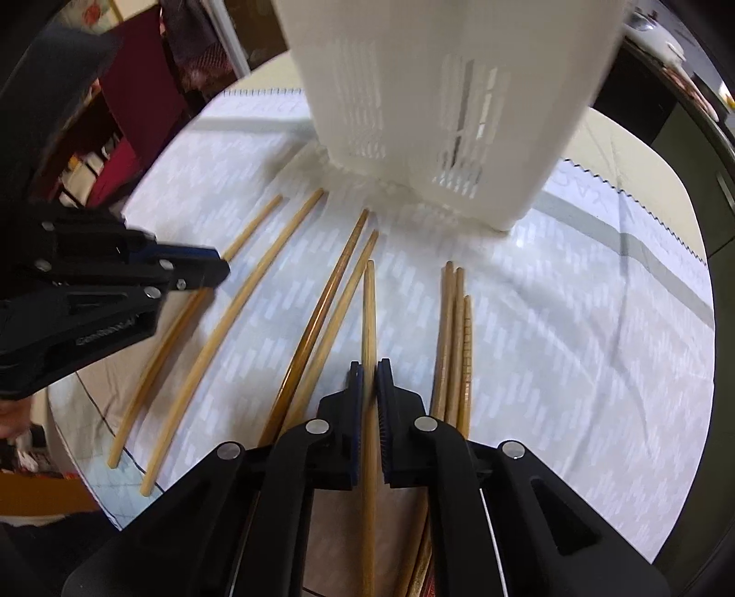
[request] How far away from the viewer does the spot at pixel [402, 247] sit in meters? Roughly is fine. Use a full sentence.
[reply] The spot at pixel [402, 247] appears at a camera distance of 0.15 metres.
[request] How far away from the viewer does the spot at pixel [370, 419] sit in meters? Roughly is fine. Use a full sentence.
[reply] The distance between the lens and the spot at pixel [370, 419] is 0.12 metres.
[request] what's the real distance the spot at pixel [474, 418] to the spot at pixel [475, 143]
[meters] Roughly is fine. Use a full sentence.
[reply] The estimated distance from the spot at pixel [475, 143] to the spot at pixel [474, 418] is 0.13 metres.
